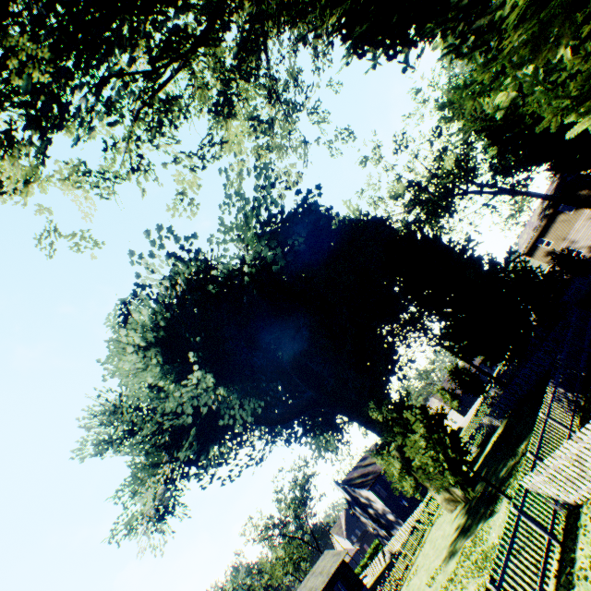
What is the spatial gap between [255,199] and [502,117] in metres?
18.0

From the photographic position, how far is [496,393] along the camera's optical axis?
138ft

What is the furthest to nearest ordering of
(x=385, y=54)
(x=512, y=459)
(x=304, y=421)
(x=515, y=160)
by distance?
(x=515, y=160)
(x=304, y=421)
(x=512, y=459)
(x=385, y=54)

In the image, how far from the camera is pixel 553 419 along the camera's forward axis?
12195mm

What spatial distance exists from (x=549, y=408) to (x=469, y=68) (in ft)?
138

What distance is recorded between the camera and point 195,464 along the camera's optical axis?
2941 cm

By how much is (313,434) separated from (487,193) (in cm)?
3547

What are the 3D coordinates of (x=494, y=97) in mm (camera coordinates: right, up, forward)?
(12879, 12820, 19125)

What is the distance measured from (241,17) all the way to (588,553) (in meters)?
19.2

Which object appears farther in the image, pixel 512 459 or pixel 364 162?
pixel 364 162

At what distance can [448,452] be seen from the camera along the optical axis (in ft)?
48.1

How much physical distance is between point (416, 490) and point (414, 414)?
1833 centimetres

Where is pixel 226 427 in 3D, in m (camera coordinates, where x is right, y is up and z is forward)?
(-6.13, -11.72, 26.31)

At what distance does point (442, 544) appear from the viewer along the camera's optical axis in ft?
65.9

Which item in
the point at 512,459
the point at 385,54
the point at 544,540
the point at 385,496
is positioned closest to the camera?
the point at 544,540

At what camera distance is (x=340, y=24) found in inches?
472

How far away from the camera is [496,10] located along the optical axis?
28.9 ft

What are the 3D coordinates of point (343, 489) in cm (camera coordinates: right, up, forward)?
(853, -3488, 5303)

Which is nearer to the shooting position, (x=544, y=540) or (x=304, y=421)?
(x=544, y=540)

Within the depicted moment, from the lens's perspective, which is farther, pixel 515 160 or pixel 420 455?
pixel 515 160

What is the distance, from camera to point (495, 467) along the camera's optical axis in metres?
20.2

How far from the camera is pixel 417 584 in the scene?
19.7 meters

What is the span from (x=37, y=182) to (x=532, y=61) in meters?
11.8
